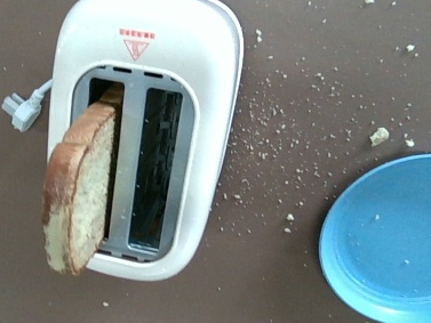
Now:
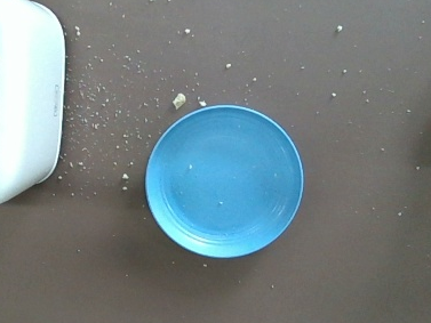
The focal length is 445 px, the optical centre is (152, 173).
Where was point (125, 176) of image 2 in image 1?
[290, 216]
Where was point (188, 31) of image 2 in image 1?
[410, 48]
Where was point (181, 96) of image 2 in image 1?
[382, 131]
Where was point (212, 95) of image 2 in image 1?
[424, 133]
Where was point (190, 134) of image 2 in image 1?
[386, 179]
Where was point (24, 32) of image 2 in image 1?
[231, 70]
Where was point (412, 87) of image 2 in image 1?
out of view
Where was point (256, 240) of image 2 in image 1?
out of view
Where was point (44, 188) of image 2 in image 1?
hidden
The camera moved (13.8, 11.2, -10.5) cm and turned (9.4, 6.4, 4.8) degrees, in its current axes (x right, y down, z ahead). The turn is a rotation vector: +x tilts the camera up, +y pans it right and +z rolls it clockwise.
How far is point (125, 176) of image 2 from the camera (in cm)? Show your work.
Match in image 1: (290, 216)
Lens distortion: small
With the camera's turn undone = (290, 216) rotated by (-9.4, -6.4, -4.8) degrees = (246, 279)
Disparity in x = 246 - 125 = 121 px
Pixels from centre = 246 - 152 = 94 px
Depth = (focal length * move right - pixels from centre * move ahead) / disparity = (445 * 13.8 - 94 * (-10.5)) / 121 = (6141 - (-987)) / 121 = 7128 / 121 = 58.9 cm
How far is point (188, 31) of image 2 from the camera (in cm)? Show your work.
Match in image 1: (410, 48)
Lens distortion: small
With the camera's turn undone = (410, 48) rotated by (-9.4, -6.4, -4.8) degrees = (333, 111)
Disparity in x = 333 - 188 = 145 px
Pixels from centre = 333 - 152 = 181 px
Depth = (focal length * move right - pixels from centre * move ahead) / disparity = (445 * 13.8 - 181 * (-10.5)) / 145 = (6141 - (-1900.5)) / 145 = 8041.5 / 145 = 55.5 cm
